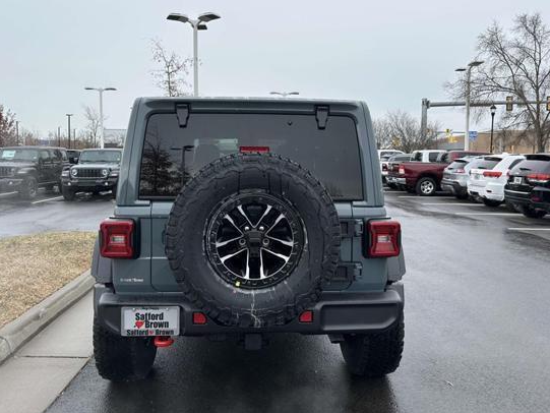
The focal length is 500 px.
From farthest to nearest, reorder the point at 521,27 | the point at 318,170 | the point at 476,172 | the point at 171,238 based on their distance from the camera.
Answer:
the point at 521,27 → the point at 476,172 → the point at 318,170 → the point at 171,238

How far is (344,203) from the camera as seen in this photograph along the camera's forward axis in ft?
10.3

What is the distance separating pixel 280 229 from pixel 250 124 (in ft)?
2.73

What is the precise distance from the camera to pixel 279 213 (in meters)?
2.76

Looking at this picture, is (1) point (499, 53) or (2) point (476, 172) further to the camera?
(1) point (499, 53)

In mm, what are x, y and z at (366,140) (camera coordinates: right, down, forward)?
(590, -424, 3235)

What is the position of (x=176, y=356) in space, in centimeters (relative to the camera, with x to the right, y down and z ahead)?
(-81, 123, 410)

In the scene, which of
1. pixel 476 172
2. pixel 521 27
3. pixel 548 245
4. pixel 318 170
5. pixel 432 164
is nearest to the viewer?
pixel 318 170

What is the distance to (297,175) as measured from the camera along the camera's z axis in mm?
2750

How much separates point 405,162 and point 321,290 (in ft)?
64.7

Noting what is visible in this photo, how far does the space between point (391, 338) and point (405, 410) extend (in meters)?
0.46

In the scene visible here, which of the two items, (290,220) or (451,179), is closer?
(290,220)

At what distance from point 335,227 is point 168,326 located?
3.70ft

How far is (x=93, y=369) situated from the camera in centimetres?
382

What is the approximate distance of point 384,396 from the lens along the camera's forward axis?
3490 mm

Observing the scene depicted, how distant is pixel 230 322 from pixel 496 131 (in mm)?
44481

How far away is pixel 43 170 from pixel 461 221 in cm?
1483

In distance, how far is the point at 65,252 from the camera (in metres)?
6.98

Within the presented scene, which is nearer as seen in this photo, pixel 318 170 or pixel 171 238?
pixel 171 238

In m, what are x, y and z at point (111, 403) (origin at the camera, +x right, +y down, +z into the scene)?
(-1.08, 1.30, 3.30)

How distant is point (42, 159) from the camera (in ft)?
61.5

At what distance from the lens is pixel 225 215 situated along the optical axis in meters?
2.73

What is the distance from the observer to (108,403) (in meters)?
3.30
